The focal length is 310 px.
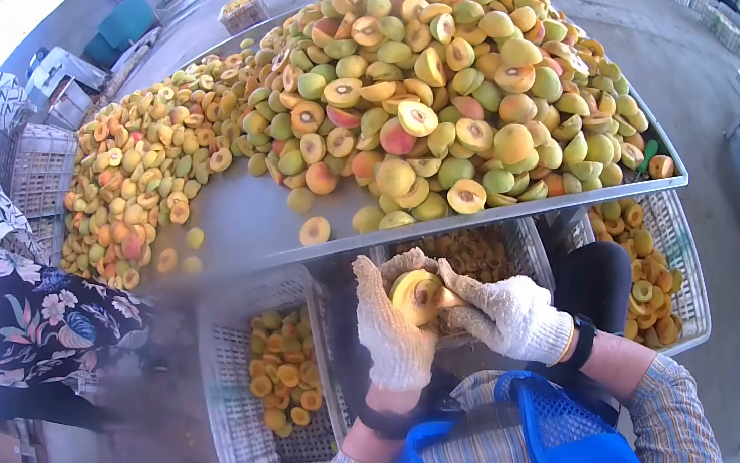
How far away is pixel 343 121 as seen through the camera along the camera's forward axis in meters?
0.528

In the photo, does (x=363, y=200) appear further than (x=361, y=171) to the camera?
Yes

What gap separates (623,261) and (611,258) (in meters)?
0.027

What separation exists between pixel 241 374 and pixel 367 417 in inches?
25.72

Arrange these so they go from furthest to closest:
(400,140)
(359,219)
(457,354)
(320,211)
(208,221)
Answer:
(457,354)
(208,221)
(320,211)
(359,219)
(400,140)

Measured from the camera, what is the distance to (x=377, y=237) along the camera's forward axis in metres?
0.501

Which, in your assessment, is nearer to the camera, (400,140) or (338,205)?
(400,140)

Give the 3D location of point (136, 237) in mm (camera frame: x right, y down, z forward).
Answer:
(-634, 3, 667)

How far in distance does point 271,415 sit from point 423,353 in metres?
0.727

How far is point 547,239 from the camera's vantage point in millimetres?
759

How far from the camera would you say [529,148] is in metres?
0.416

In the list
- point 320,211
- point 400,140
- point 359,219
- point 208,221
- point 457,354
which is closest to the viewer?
point 400,140

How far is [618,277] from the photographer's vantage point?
38.1 cm

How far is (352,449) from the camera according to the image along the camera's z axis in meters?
0.278

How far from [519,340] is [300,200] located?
47.1 centimetres

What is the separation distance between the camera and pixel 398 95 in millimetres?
504

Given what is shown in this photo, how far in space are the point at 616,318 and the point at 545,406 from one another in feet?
0.828

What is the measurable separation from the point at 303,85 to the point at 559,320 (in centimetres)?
57.5

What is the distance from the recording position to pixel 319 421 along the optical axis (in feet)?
2.581

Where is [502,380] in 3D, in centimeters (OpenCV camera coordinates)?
(19.1, 21.3, 38.1)

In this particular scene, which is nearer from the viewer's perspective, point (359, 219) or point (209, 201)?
point (359, 219)

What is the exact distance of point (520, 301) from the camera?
0.917ft

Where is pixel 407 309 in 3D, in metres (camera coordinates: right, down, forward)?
(0.038, 0.080, 0.311)
